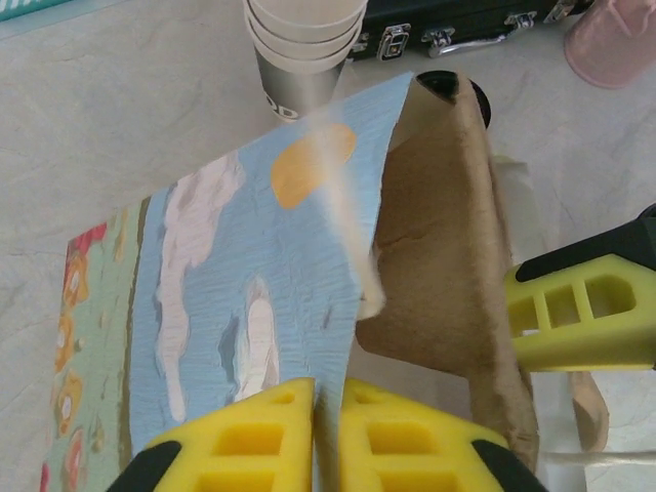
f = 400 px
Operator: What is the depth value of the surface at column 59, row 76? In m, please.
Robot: ~0.383 m
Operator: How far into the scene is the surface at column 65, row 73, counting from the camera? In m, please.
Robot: ~0.385 m
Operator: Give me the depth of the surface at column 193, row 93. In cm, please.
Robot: ~39.3 cm
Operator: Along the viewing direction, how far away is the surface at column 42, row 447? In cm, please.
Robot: ~30.9 cm
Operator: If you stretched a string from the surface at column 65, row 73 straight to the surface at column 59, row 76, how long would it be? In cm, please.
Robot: ~0.6 cm
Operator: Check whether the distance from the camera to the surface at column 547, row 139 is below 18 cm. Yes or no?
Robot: no
